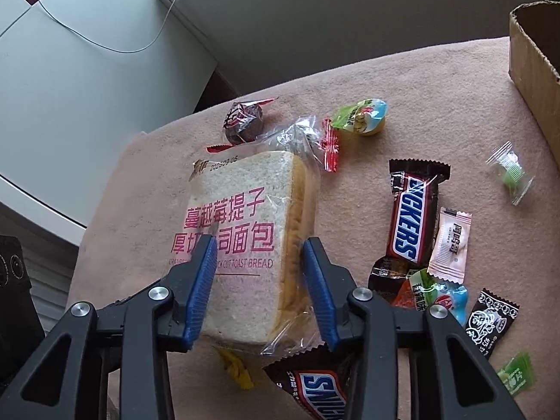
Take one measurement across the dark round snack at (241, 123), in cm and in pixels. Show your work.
Actual size ≈ 3.9 cm
Edge pixels: (224, 123), (263, 123)
Size in the image = 263 - 224 = 39 px
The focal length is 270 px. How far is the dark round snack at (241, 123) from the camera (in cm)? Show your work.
Depth = focal length * actual size / size in the image = 270 * 3.9 / 39 = 27.0 cm
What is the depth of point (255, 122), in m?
0.256
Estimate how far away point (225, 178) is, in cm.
14.5
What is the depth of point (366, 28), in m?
0.567
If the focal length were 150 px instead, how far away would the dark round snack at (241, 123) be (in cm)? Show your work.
Depth = focal length * actual size / size in the image = 150 * 3.9 / 39 = 15.0 cm
